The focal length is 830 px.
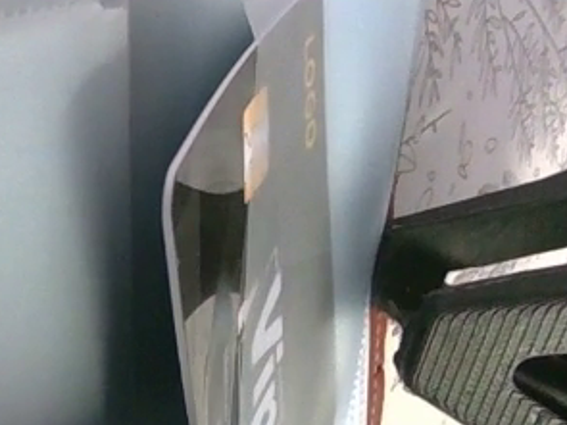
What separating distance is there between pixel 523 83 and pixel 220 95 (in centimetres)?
15.5

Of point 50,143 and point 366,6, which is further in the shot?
point 366,6

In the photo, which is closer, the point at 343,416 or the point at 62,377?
the point at 62,377

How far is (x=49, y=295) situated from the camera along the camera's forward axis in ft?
0.259

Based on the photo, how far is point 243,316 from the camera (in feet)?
0.325

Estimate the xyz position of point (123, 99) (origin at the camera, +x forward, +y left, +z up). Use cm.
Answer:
(8.5, 1.7, 1.2)

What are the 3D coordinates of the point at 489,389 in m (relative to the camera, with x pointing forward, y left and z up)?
(0.127, -0.030, -0.026)

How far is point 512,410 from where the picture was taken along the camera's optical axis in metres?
0.129

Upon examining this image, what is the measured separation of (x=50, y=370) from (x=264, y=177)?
0.033 m

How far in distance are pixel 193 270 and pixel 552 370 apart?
8.1cm

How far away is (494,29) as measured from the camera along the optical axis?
19.7 centimetres

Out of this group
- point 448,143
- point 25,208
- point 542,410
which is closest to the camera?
point 25,208

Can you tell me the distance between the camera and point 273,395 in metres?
0.110

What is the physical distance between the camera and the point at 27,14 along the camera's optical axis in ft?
0.240

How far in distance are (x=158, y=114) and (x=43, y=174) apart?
0.016 metres

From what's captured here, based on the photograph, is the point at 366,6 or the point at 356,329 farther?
the point at 356,329

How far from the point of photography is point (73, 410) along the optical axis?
0.280 feet

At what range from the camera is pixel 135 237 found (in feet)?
0.291

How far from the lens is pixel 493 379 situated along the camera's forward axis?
0.127 m

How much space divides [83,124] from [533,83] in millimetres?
176

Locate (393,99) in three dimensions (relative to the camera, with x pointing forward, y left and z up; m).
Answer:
(0.133, -0.017, 0.018)

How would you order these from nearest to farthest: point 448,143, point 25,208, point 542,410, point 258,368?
1. point 25,208
2. point 258,368
3. point 542,410
4. point 448,143
